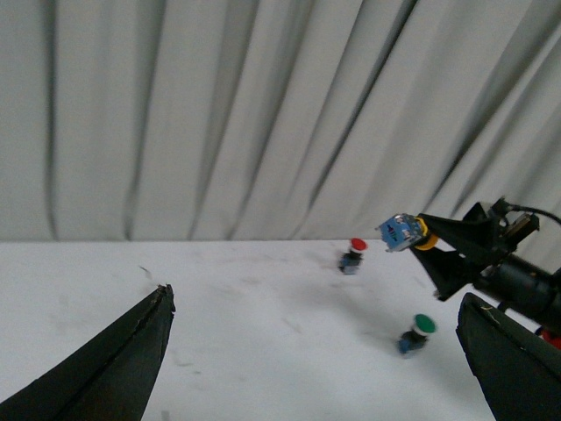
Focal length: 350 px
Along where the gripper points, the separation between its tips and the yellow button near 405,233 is 22.3 cm.
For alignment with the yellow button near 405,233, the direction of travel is right.
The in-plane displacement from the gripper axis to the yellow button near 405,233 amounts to 11.9 cm right and 12.5 cm down.
